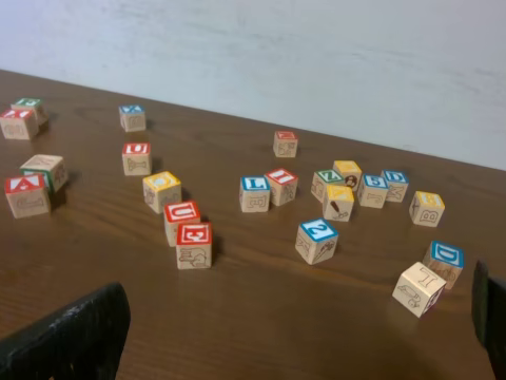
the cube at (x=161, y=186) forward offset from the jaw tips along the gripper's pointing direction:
25.5 cm
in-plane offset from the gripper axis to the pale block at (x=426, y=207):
right 15.2 cm and down 12.1 cm
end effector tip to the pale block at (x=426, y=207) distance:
35.3 cm
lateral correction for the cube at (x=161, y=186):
left
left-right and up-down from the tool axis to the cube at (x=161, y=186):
left 14.5 cm and down 7.6 cm
